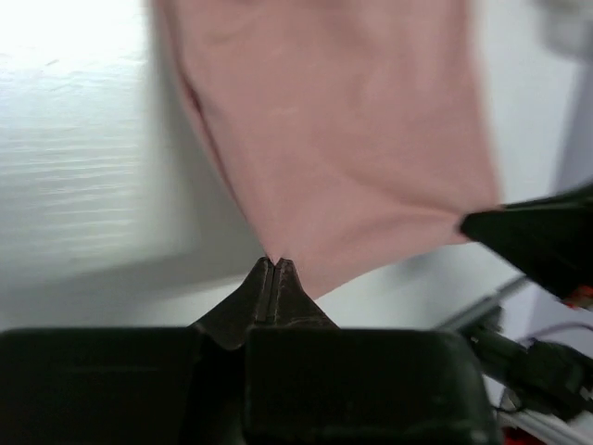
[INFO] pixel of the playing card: Not visible.
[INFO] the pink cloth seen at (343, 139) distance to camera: 24 centimeters.
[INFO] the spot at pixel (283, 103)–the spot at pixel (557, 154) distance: 59 centimeters.
